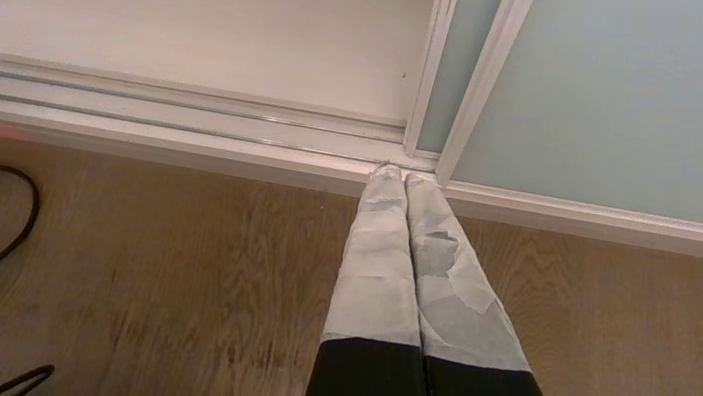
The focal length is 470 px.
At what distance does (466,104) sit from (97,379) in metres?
0.627

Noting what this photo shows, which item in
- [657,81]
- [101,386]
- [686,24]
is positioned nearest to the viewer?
[686,24]

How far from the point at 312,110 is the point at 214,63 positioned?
0.611ft

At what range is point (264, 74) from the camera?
2.519 ft

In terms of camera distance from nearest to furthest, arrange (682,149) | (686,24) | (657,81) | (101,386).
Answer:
(686,24), (657,81), (682,149), (101,386)

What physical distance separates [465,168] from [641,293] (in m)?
0.376

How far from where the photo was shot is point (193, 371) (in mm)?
661

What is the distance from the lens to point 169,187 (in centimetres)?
77.4

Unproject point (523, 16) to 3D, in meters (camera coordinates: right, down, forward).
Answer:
(0.146, -0.153, 0.392)

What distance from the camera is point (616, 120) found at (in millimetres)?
506

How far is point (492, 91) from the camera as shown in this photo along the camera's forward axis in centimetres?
49.3

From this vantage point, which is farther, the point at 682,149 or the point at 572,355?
the point at 572,355

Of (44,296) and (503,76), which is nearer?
(503,76)

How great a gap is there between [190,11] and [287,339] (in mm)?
579

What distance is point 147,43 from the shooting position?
0.786 metres

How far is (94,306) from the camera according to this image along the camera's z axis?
0.693m

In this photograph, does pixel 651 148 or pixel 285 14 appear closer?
pixel 651 148

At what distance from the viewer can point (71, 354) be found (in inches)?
26.16

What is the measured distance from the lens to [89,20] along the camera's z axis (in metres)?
0.802

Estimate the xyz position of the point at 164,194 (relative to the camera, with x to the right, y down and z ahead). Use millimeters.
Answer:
(-308, -6, 769)

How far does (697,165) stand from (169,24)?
819 mm

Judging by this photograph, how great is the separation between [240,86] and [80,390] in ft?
1.667

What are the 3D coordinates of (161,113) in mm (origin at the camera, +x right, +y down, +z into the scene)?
(-303, -134, 744)
